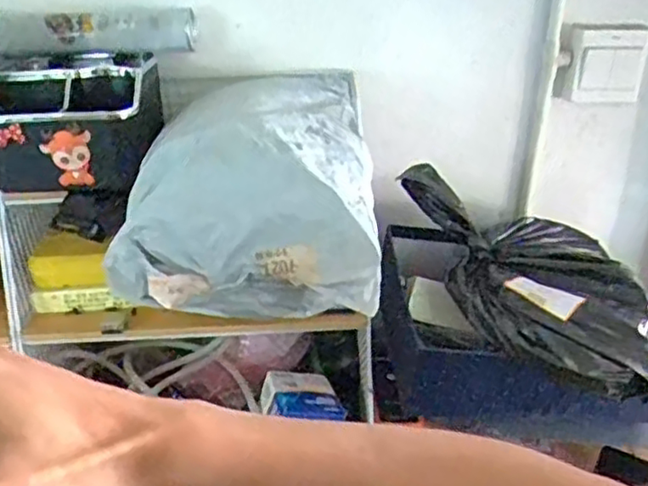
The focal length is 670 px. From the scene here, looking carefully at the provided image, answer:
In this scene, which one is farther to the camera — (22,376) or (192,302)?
(192,302)

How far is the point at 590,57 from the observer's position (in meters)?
0.783

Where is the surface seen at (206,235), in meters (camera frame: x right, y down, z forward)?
(-0.102, -0.006, 0.581)

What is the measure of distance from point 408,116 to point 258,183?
1.218 ft

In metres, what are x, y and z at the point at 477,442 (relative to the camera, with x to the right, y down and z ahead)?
(0.080, 0.104, 0.348)

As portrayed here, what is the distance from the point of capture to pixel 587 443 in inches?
29.75

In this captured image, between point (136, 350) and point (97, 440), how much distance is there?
67.6 centimetres

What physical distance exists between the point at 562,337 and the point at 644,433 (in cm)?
18.5

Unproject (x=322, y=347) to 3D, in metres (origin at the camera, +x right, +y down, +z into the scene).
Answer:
(-0.002, 0.142, 0.901)

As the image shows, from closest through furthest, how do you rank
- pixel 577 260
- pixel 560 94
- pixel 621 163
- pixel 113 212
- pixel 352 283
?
pixel 352 283
pixel 113 212
pixel 577 260
pixel 560 94
pixel 621 163

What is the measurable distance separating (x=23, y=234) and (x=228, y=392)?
316 mm

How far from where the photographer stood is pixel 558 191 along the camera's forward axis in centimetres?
89.1

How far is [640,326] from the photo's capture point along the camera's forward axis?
2.209 feet

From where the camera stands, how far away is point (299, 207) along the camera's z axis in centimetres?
57.8

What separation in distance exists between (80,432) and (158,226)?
326mm

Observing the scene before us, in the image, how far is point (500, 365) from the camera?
26.96 inches

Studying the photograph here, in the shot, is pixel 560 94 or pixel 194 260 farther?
pixel 560 94

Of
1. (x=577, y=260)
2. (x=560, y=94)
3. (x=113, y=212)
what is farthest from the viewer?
(x=560, y=94)

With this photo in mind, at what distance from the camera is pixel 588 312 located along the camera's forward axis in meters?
0.689

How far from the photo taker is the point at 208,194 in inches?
23.12

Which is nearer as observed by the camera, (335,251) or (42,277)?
(335,251)

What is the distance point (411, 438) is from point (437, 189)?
501 millimetres

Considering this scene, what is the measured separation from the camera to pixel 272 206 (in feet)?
1.911
